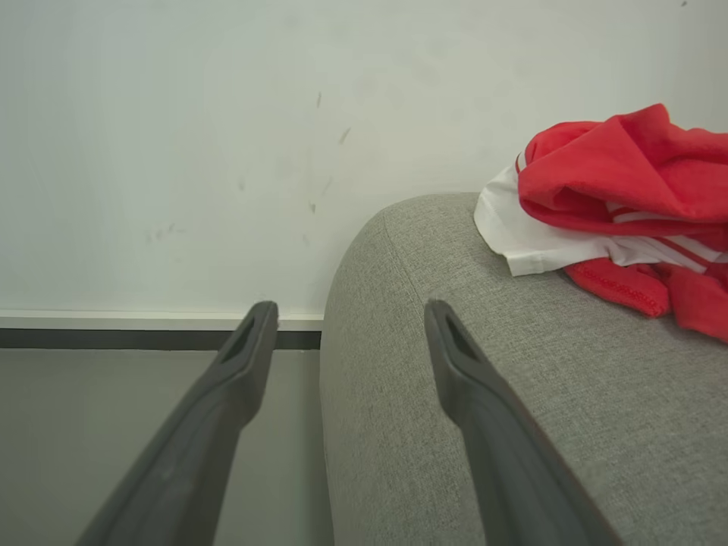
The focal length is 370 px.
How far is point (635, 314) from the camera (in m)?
0.18
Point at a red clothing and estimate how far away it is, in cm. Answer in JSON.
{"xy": [627, 175], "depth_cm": 16.1}
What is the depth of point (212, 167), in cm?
42.1
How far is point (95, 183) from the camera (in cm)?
41.0
